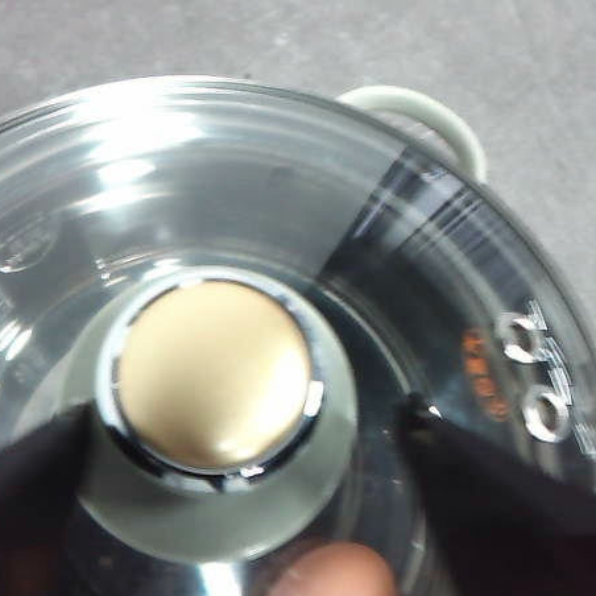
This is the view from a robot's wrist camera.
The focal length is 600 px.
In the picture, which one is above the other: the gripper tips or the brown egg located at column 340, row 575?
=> The gripper tips.
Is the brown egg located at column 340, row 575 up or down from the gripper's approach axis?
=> Down.
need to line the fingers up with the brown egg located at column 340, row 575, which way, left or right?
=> Right.
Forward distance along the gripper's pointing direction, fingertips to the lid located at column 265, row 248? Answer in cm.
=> About 12.4 cm.
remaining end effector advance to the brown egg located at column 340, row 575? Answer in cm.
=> About 4.7 cm.
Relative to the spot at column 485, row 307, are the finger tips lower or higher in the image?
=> Lower.
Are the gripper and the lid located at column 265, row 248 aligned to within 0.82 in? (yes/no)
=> Yes.
